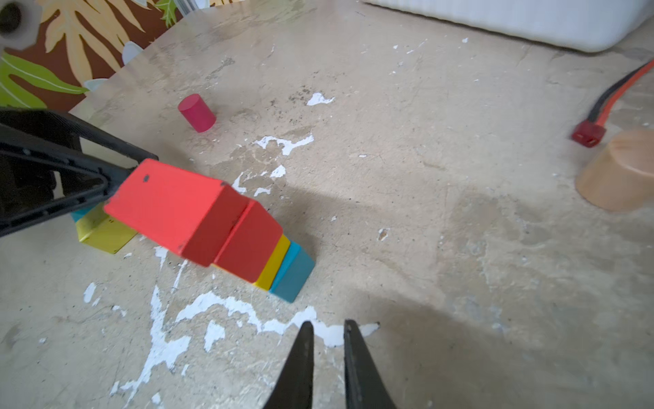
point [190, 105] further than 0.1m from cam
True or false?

true

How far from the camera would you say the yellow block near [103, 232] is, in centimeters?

That's 20.2cm.

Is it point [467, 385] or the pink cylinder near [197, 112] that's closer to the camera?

Point [467, 385] is nearer the lens.

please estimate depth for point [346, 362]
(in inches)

It's roughly 2.9in from the lens.

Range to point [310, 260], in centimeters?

It's 14.9cm away.

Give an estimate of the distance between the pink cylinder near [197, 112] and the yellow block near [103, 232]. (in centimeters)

That's roughly 14.8cm.

